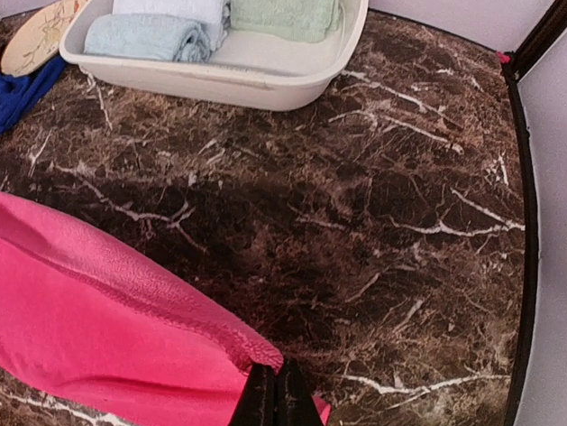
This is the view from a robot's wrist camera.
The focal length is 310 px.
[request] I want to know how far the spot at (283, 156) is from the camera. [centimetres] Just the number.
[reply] 31.4
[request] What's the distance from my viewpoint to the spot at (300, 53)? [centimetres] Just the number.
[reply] 35.1
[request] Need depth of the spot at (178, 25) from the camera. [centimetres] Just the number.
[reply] 27.7
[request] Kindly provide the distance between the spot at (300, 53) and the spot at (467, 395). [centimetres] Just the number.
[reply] 43.7
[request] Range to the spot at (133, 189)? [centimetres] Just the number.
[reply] 30.2
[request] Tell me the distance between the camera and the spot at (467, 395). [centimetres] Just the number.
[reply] 24.5
